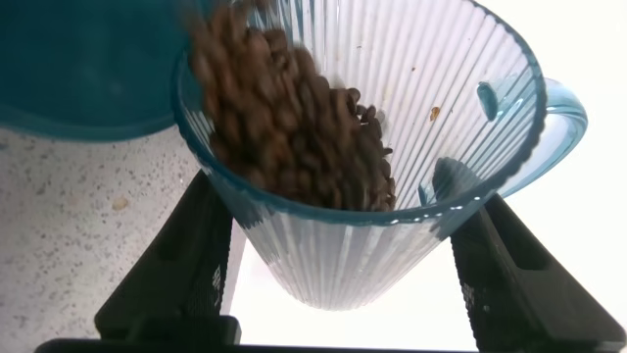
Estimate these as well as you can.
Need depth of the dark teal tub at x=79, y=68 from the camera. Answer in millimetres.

104 millimetres

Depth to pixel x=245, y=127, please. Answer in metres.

0.096 metres

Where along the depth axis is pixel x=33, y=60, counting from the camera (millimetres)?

93 millimetres

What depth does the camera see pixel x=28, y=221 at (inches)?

6.4 inches

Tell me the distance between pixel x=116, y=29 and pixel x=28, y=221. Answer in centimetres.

11.4 centimetres

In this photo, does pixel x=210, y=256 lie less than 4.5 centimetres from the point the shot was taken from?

nope

